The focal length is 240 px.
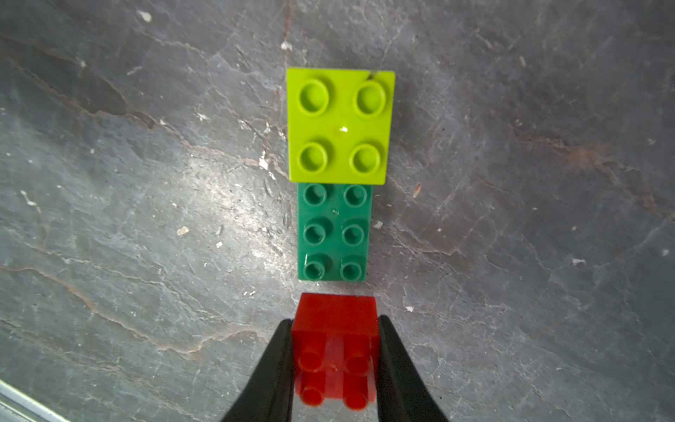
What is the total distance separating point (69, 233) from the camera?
0.121m

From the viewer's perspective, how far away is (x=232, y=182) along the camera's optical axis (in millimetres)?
115

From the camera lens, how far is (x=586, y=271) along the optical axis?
0.133 meters

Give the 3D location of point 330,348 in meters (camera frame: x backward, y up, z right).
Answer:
(-0.082, -0.046, -0.001)

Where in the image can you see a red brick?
(336, 351)

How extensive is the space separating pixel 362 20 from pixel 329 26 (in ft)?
0.046

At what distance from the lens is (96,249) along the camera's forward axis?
0.124 m

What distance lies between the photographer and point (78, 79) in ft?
0.337

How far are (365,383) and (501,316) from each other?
0.105 m

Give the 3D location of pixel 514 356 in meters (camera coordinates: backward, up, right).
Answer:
(-0.148, -0.088, 0.115)

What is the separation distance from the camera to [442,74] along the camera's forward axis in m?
0.104

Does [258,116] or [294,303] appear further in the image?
[294,303]

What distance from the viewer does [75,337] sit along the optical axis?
0.139 m

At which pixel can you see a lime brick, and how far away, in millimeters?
(340, 124), 72 millimeters

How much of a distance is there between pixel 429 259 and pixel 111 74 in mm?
171

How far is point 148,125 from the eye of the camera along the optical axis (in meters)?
0.108

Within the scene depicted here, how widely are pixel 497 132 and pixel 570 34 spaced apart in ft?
0.147

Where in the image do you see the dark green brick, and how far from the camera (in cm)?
[334,234], 9.9 cm

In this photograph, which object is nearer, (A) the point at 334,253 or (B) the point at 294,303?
(A) the point at 334,253
